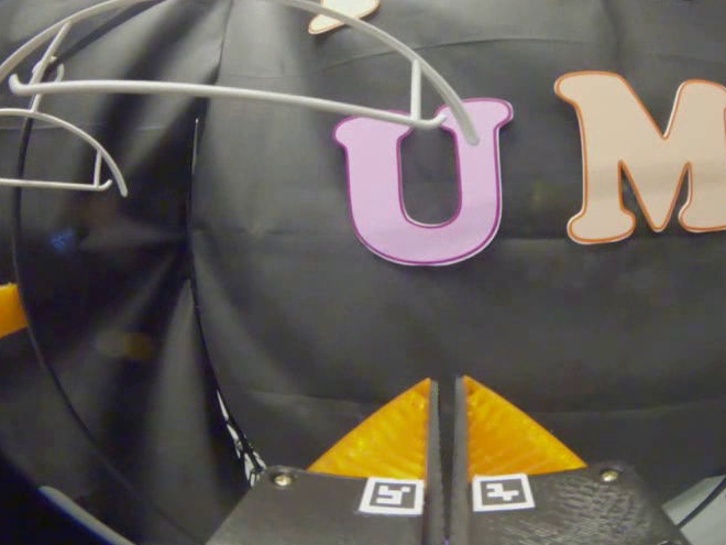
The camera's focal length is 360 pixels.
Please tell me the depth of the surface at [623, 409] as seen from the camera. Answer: 17.9 in.
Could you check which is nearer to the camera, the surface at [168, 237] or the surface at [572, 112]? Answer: The surface at [572, 112].
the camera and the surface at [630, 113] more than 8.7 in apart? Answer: Yes.
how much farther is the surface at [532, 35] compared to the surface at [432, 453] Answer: 12.6 in.
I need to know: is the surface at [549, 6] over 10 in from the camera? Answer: Yes.
